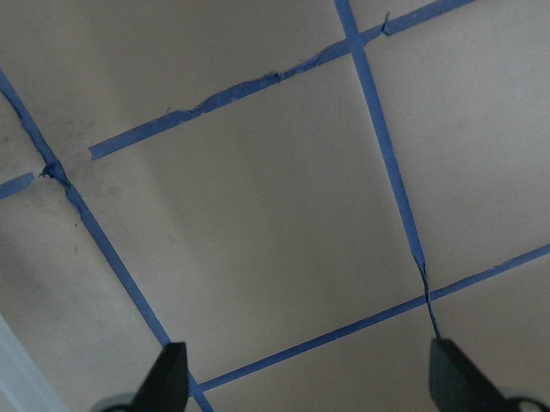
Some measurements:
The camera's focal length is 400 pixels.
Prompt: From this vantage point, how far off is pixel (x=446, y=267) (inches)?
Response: 14.4 in.

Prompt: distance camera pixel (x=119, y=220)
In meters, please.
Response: 0.315 m.

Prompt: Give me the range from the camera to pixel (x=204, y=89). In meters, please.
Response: 0.289 m.

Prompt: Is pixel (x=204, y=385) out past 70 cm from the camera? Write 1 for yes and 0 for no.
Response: 0

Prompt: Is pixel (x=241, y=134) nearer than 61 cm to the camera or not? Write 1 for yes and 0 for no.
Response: 1

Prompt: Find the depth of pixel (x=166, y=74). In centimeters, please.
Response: 28.3 cm.

